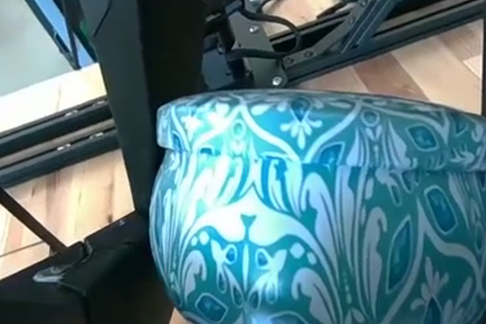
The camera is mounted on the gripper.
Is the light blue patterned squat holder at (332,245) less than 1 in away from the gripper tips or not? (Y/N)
N
